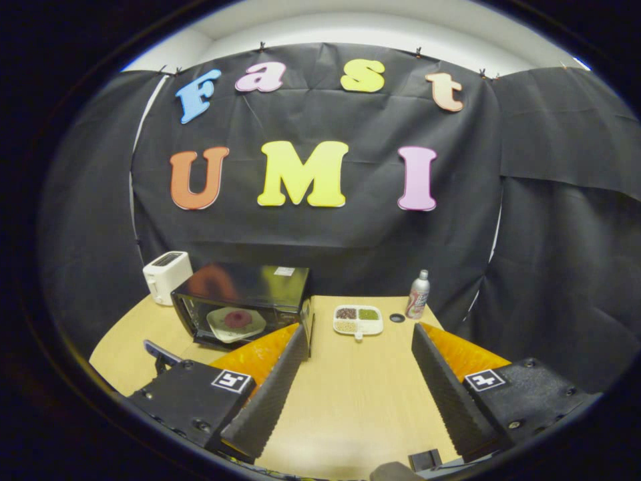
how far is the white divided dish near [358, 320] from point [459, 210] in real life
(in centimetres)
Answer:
Close to 65.2 cm.
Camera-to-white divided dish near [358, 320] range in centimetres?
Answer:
It's roughly 61.9 cm from the lens.
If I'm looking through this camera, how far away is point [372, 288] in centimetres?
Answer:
I'd estimate 88.0 cm.
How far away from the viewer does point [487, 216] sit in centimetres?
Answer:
Estimated at 73.6 cm.
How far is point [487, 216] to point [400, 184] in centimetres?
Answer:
The distance is about 45.1 cm.
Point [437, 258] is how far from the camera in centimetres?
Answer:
Its depth is about 82.0 cm.
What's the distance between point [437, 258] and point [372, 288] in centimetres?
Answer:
Just about 32.3 cm.
